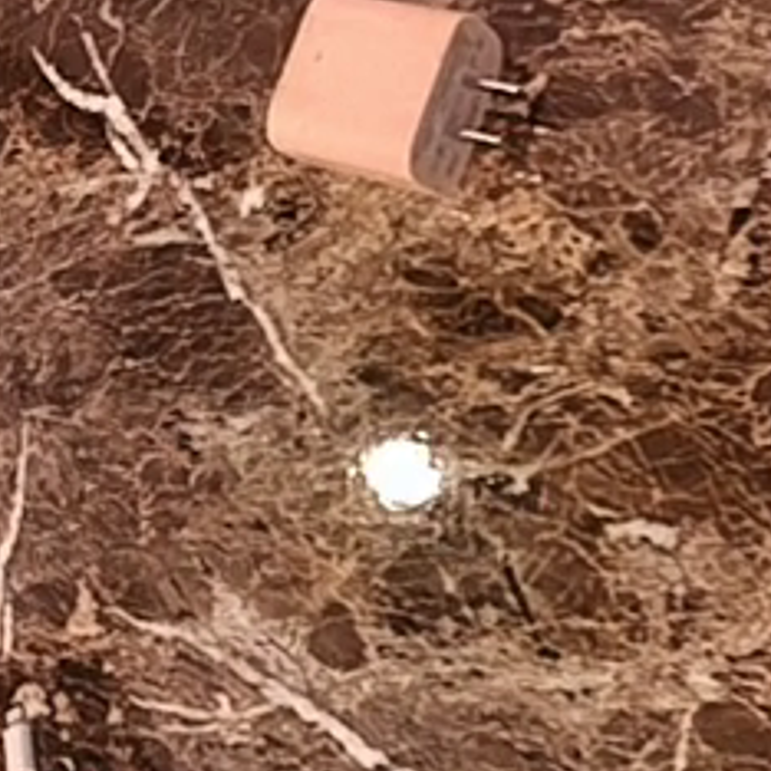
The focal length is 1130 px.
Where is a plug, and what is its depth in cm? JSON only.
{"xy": [387, 87], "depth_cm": 24.6}
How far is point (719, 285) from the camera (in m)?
0.240
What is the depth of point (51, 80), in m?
0.330
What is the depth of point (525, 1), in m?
0.264
